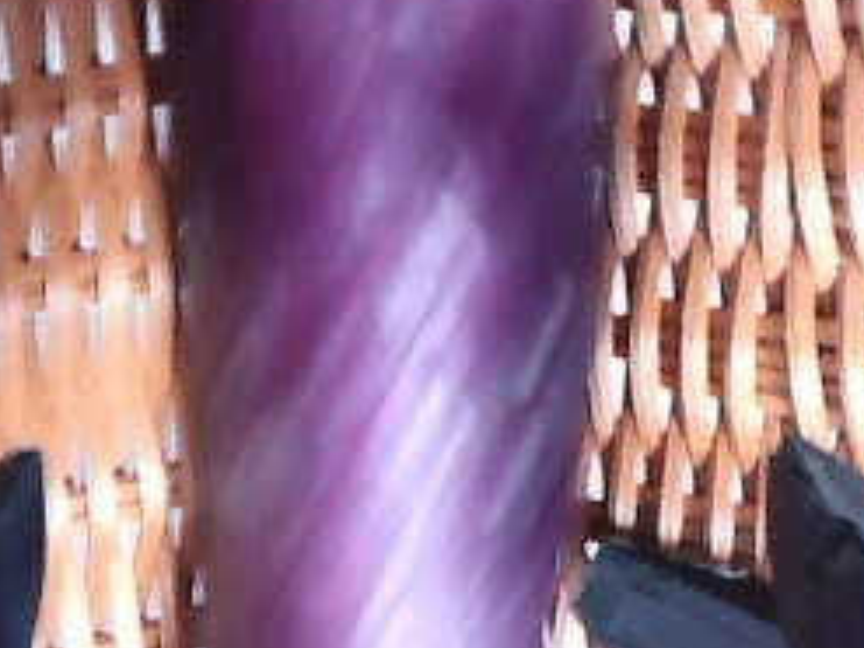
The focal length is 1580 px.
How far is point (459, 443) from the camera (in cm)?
16.4
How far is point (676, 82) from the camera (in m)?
0.185
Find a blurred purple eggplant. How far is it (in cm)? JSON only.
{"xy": [386, 380], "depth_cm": 16.2}
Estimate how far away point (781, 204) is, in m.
0.178
